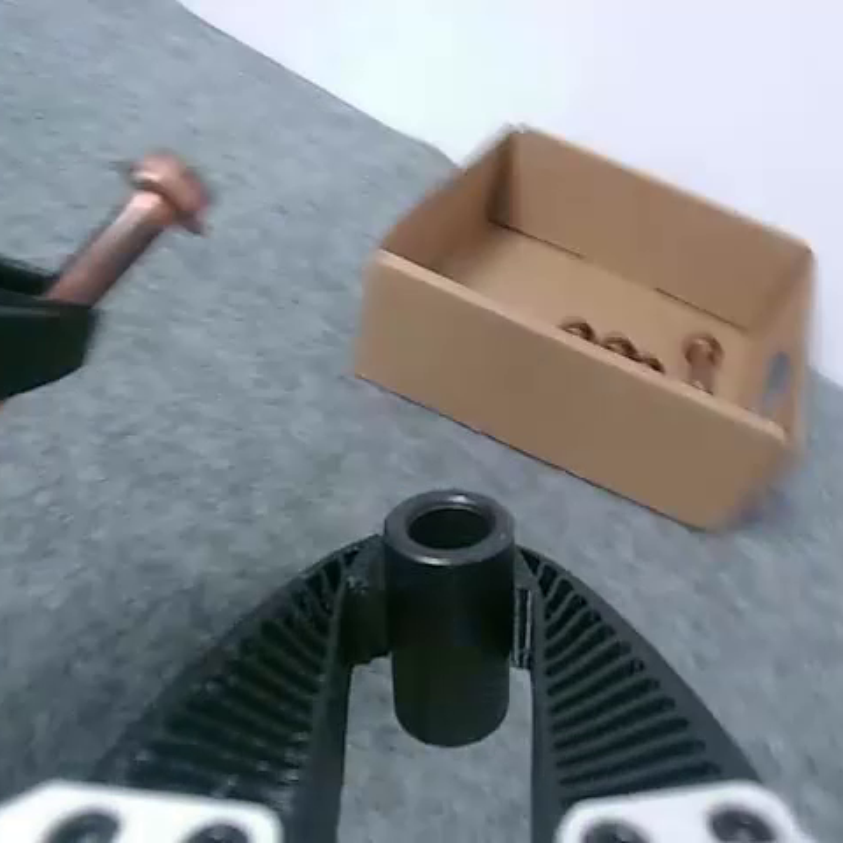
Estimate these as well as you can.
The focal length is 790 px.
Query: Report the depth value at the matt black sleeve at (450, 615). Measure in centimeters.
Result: 11.7 cm.
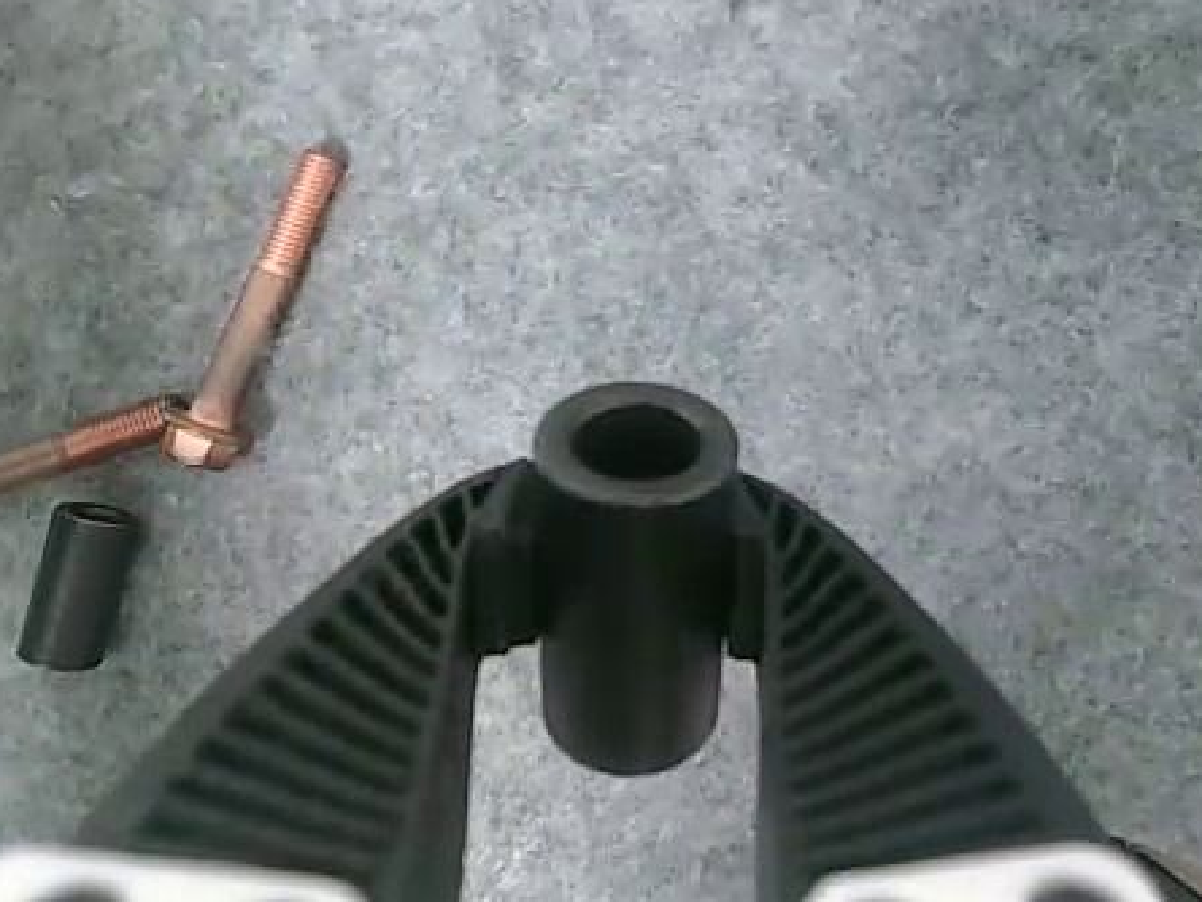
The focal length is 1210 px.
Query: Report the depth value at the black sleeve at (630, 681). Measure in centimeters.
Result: 12.5 cm.
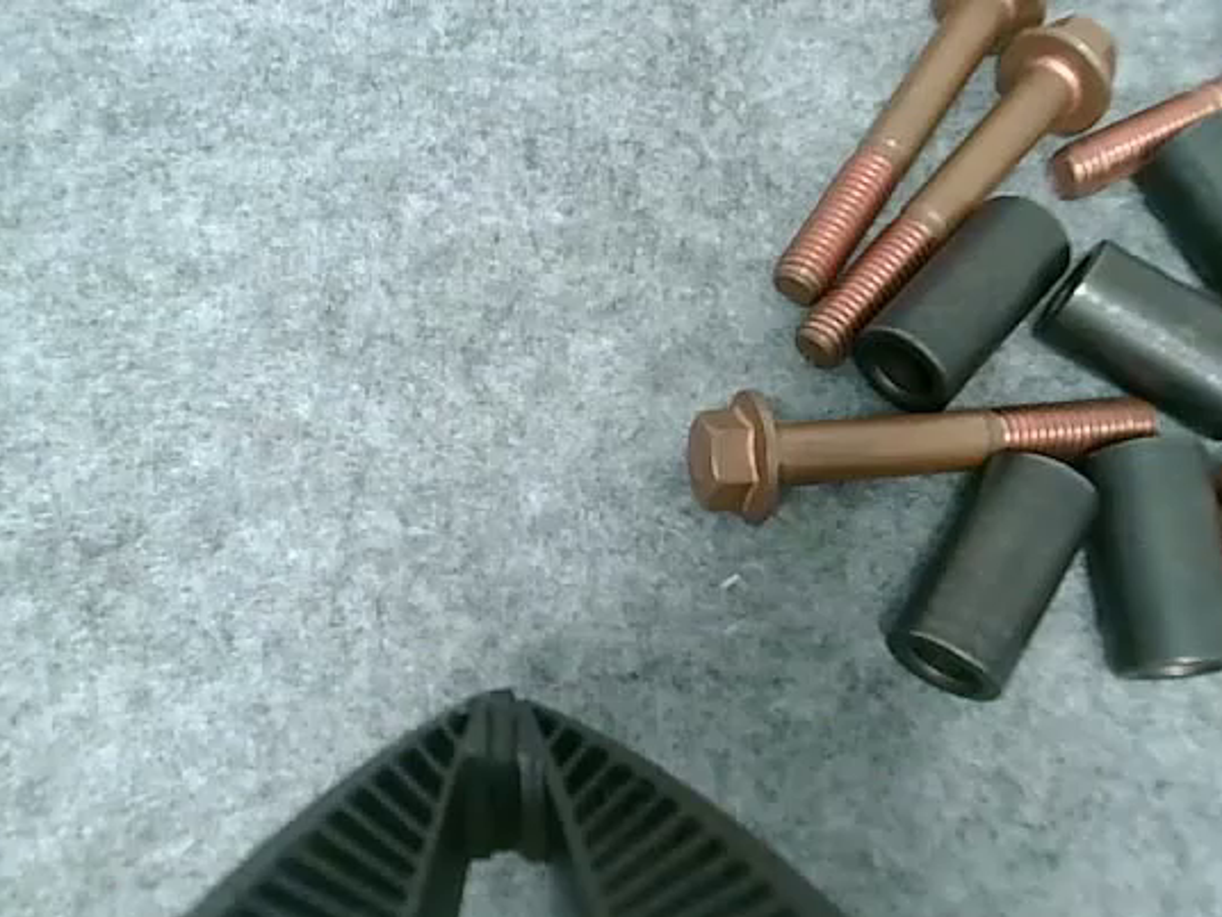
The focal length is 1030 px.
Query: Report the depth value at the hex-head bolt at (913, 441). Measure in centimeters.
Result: 15.8 cm.
